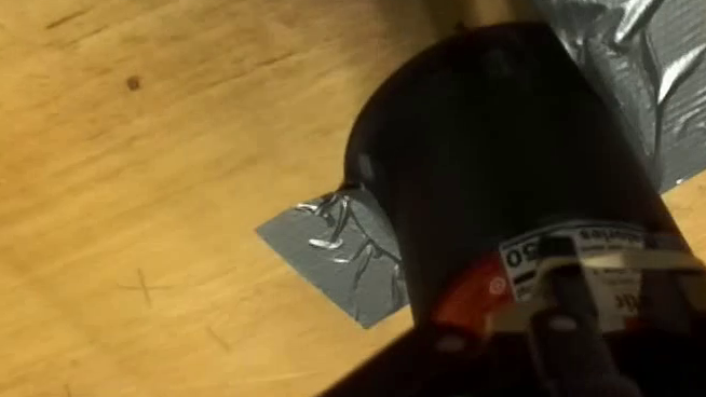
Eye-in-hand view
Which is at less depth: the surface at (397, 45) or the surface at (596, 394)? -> The surface at (596, 394).
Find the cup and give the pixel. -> (497, 131)
